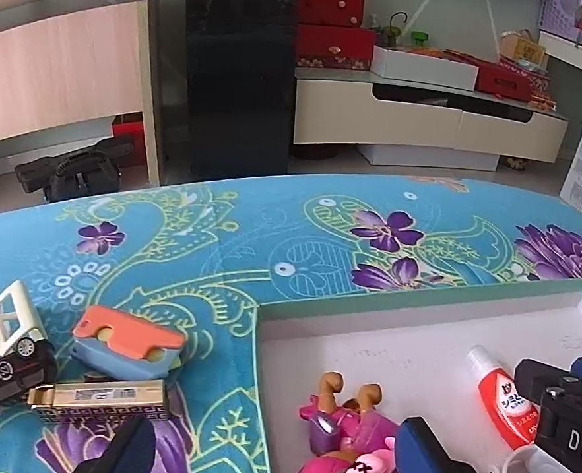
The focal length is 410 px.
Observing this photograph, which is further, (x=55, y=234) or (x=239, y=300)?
(x=55, y=234)

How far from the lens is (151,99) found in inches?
34.67

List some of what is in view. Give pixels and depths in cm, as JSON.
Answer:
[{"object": "white tray", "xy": [396, 336], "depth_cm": 25.9}, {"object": "orange-and-blue case", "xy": [126, 342], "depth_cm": 22.0}, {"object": "white toy truck", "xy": [7, 322], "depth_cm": 22.0}, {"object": "black toy car", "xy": [4, 375], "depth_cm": 17.8}, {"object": "gold lighter", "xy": [99, 398], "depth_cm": 18.7}]

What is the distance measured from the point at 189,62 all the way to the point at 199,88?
0.09m

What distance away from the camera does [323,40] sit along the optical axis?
4.429ft

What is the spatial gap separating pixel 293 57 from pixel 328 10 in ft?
1.12

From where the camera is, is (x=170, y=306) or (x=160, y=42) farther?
(x=160, y=42)

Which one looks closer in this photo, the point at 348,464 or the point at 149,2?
the point at 348,464

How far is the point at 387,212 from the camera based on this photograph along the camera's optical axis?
15.11 inches

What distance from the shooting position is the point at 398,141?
4.762 feet

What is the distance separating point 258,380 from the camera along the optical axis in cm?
19.5

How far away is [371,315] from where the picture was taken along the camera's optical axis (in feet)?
0.84

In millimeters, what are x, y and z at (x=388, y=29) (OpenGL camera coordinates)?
(405, 878, -1502)

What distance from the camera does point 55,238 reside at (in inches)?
12.60

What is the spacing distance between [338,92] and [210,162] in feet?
1.58

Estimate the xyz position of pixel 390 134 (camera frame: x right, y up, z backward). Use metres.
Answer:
(0.360, 0.382, -1.425)

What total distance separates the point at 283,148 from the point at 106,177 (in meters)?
0.57

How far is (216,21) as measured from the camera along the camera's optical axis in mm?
1050
